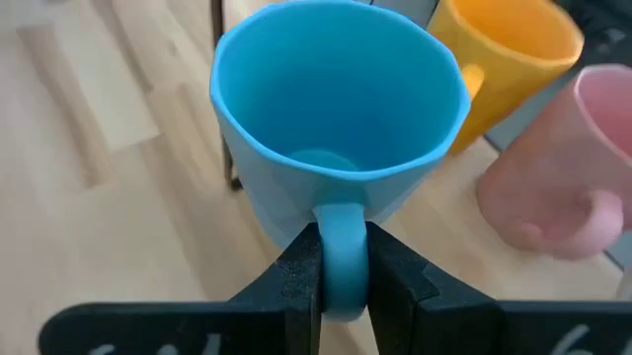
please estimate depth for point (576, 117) about 0.159 metres
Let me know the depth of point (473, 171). about 0.258 metres
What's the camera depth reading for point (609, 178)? about 0.152 metres
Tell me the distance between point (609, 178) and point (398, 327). about 0.152 metres
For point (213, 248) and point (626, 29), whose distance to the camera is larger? point (626, 29)
